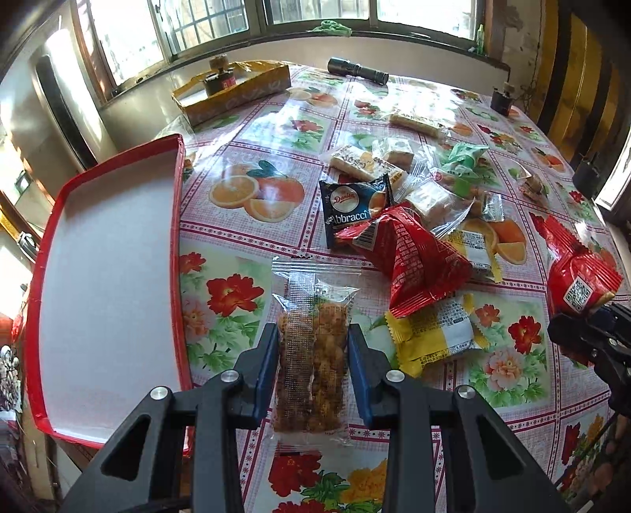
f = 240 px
Pick the farther one: the dark Abbracci packet near (355, 209) or the black torch near (359, 73). Format: JSON
=> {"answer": "black torch"}
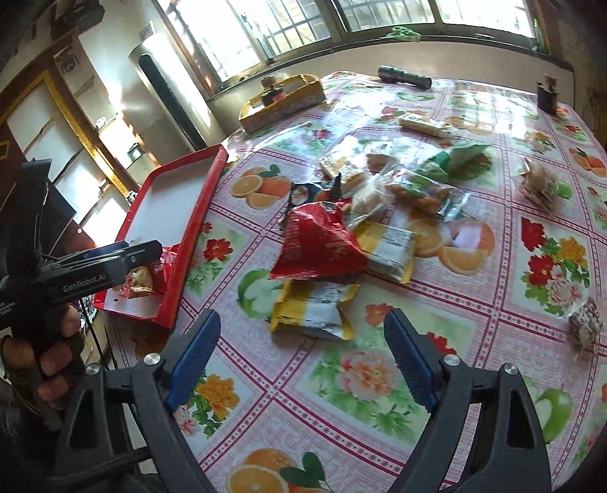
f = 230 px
Pick the farther one: the point at (330, 251) or the point at (136, 266). Format: JSON
=> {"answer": "point at (136, 266)"}
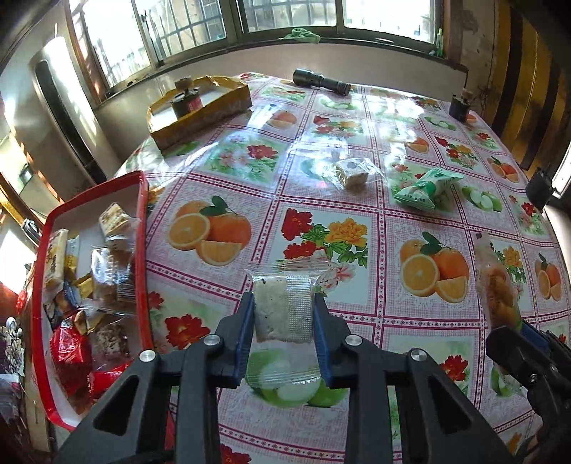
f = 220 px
Pick the farther one: the desk near (228, 200) or the point at (310, 300). Format: JSON
=> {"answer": "desk near (228, 200)"}
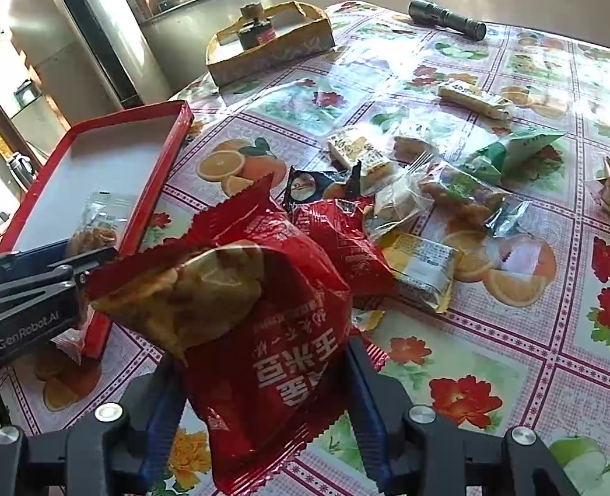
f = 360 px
Pick the farther one: the point at (129, 125) or the tablecloth near (559, 338). Format: JSON
=> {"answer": "point at (129, 125)"}
